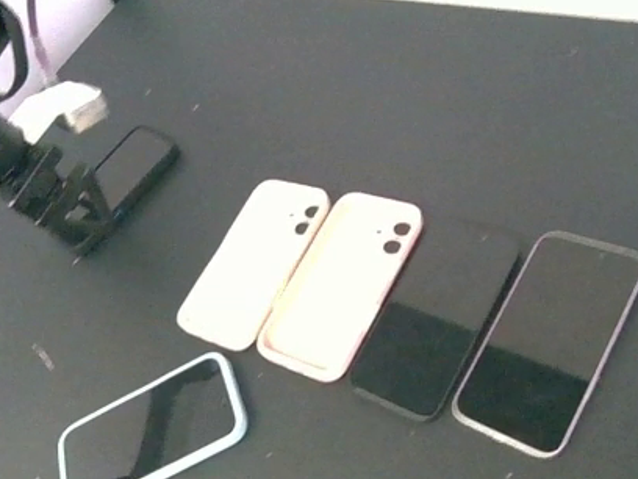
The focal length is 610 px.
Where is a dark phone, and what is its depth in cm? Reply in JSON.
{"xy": [416, 351], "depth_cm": 41.7}
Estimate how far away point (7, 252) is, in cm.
64.5
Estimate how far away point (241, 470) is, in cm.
42.8
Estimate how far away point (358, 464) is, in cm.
40.0
